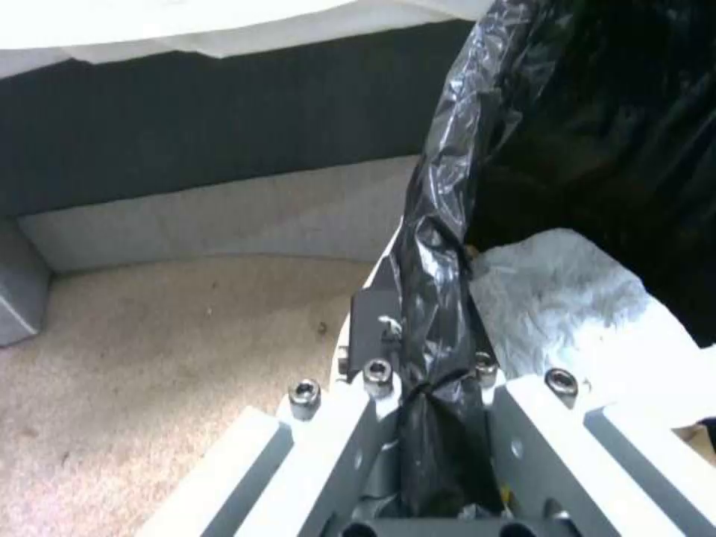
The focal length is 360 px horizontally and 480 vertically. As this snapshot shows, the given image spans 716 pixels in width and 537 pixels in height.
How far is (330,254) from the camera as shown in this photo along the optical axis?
2.127 ft

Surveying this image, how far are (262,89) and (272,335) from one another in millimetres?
289

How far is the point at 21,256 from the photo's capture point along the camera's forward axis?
1.857 ft

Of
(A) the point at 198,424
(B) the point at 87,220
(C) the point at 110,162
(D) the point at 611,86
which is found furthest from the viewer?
(B) the point at 87,220

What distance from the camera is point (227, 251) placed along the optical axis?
2.159 feet

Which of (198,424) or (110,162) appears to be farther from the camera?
(198,424)

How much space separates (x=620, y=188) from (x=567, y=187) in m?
0.026

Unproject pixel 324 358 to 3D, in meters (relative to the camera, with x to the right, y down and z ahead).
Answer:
(-0.045, 0.097, 0.548)

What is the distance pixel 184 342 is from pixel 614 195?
0.562 m

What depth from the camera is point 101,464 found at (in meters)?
0.465

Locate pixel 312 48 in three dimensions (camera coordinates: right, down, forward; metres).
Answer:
(-0.043, -0.171, 0.369)

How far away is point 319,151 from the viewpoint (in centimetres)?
44.7

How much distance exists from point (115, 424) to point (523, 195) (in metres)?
0.545

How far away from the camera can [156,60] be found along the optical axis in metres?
0.348

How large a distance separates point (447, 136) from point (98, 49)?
32.2 cm

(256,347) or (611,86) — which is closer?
(611,86)

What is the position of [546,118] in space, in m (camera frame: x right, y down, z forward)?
(0.090, -0.054, 0.169)

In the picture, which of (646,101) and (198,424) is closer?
(646,101)

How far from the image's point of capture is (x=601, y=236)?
211 mm

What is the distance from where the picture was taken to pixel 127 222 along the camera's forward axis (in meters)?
0.602

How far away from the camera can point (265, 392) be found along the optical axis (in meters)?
0.520

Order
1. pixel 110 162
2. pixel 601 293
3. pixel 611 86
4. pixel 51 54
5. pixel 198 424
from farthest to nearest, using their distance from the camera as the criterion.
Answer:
1. pixel 198 424
2. pixel 110 162
3. pixel 51 54
4. pixel 601 293
5. pixel 611 86

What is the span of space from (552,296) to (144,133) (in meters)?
0.413
